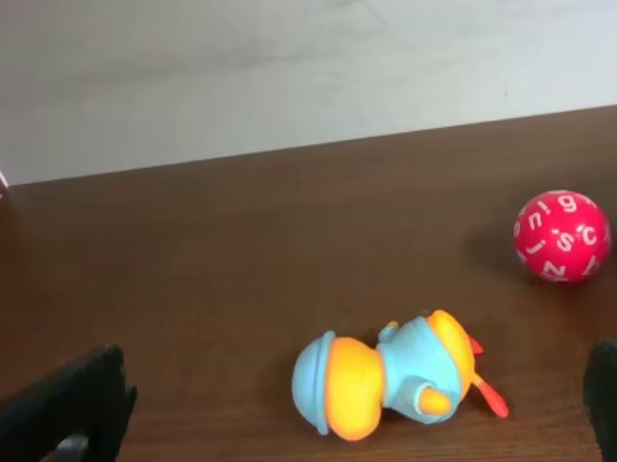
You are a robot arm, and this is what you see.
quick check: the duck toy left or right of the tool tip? right
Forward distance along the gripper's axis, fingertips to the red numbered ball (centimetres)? 20.8
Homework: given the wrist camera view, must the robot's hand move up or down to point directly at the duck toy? down
